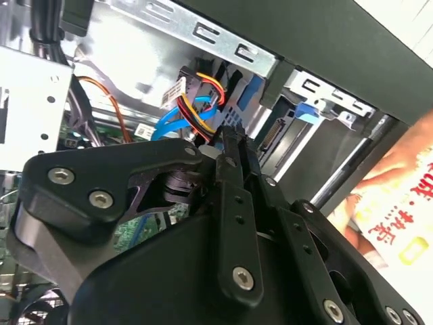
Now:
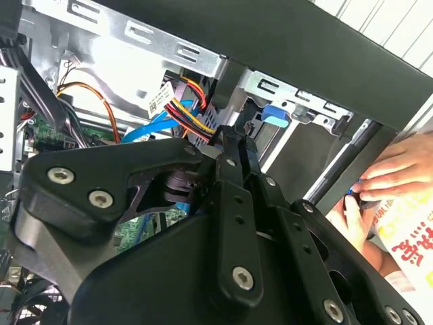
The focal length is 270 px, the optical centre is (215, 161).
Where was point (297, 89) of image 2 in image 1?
[334, 88]
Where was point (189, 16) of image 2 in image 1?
[256, 18]
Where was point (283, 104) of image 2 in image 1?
[315, 102]
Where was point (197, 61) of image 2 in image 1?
[254, 62]
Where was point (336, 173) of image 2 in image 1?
[353, 165]
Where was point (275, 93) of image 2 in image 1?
[315, 92]
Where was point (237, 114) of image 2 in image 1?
[269, 110]
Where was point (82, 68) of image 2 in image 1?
[84, 61]
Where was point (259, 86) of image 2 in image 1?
[303, 85]
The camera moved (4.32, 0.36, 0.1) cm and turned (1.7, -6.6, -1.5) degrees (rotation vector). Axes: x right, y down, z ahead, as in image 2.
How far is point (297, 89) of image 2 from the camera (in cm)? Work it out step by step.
Match in image 1: (334, 88)
Lens distortion: small
Without the rotation = (334, 88) rotated by (-1.7, 6.6, 1.5) degrees = (374, 96)
Disparity in x = 374 − 297 = 77 px
Pixels from centre = 374 − 215 = 159 px
Depth = (focal length × move right − pixels from centre × move ahead) / disparity = (270 × 4.32 − 159 × 0.1) / 77 = (1166.4 − 15.9) / 77 = 1150.5 / 77 = 14.9 cm
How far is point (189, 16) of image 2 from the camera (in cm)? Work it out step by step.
Match in image 1: (256, 18)
Lens distortion: small
Without the rotation = (256, 18) rotated by (-1.7, 6.6, 1.5) degrees = (291, 26)
Disparity in x = 291 − 189 = 102 px
Pixels from centre = 291 − 215 = 76 px
Depth = (focal length × move right − pixels from centre × move ahead) / disparity = (270 × 4.32 − 76 × 0.1) / 102 = (1166.4 − 7.6) / 102 = 1158.8 / 102 = 11.4 cm
